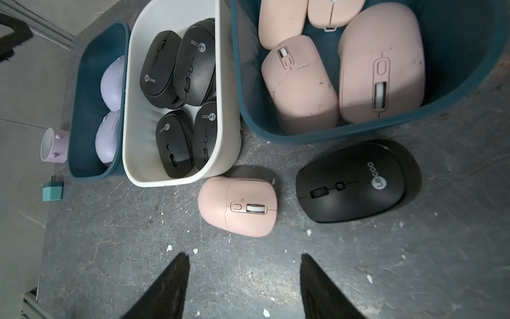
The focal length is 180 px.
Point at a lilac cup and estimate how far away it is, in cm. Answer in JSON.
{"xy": [54, 145], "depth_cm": 44.2}
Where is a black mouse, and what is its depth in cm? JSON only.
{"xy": [358, 180], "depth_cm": 14.6}
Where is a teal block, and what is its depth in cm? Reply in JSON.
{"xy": [52, 191], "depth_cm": 44.7}
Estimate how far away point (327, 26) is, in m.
0.189
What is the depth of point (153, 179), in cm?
24.1
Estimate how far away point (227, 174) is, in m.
0.239
